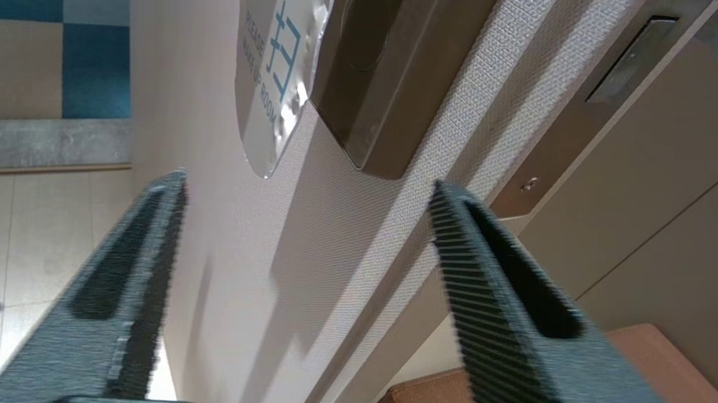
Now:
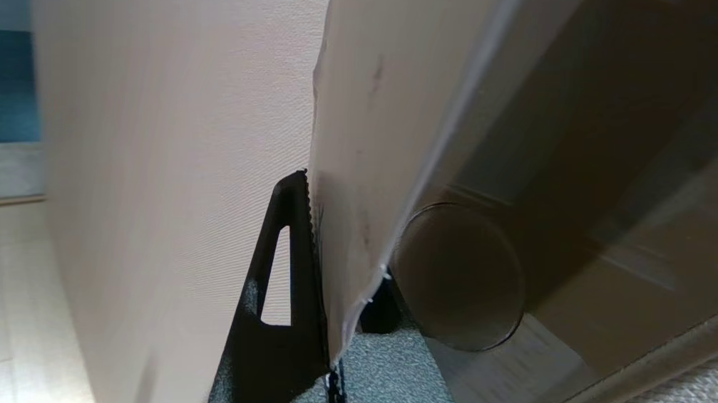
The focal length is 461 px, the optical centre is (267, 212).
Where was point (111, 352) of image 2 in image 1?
[179, 276]
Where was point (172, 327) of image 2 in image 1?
[225, 214]
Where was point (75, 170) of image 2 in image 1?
[158, 122]
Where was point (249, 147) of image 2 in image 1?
hidden
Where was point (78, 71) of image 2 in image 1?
[165, 31]
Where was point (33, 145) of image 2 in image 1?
[124, 121]
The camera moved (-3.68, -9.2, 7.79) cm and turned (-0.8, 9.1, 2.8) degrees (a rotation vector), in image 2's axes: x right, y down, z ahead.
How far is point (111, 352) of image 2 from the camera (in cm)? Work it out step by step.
Same point in image 1: (179, 276)
Lens distortion: small
Without the rotation = (179, 276) rotated by (0.8, -9.1, -2.8) degrees = (104, 278)
Shift in y = 278 - 352 = -74 px
Pixels from centre = 278 - 212 = 66 px
Depth = (focal length * move down - pixels from centre * move ahead) / shift = (461 * (-9.2) - 66 * 7.79) / (-74) = (-4241.2 - 514.14) / (-74) = -4755.34 / (-74) = 64.3 cm
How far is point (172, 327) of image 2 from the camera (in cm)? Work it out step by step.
Same point in image 1: (225, 214)
Lens distortion: small
Without the rotation = (225, 214) rotated by (0.8, -9.1, -2.8) degrees = (149, 211)
Shift in y = 211 - 327 = -116 px
Pixels from centre = 211 - 212 = -1 px
Depth = (focal length * move down - pixels from centre * move ahead) / shift = (461 * (-9.2) - (-1) * 7.79) / (-116) = (-4241.2 - (-7.79)) / (-116) = -4233.41 / (-116) = 36.5 cm
